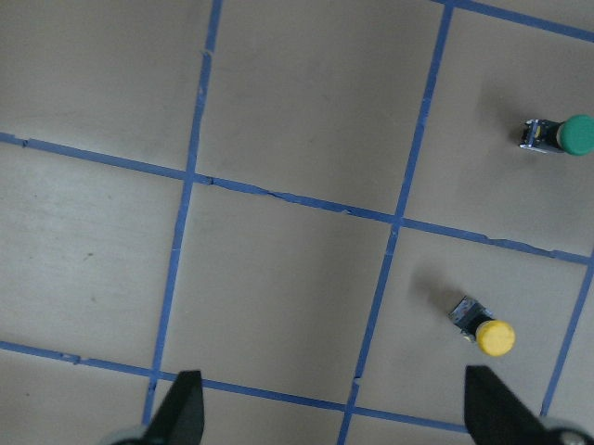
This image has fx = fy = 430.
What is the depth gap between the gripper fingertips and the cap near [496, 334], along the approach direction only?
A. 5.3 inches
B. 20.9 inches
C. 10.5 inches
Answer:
C.
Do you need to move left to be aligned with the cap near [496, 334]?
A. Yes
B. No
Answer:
B.
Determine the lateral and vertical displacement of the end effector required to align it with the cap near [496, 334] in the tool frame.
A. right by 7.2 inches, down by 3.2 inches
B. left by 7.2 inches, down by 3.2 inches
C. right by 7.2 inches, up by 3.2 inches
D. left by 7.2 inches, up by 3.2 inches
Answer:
A.
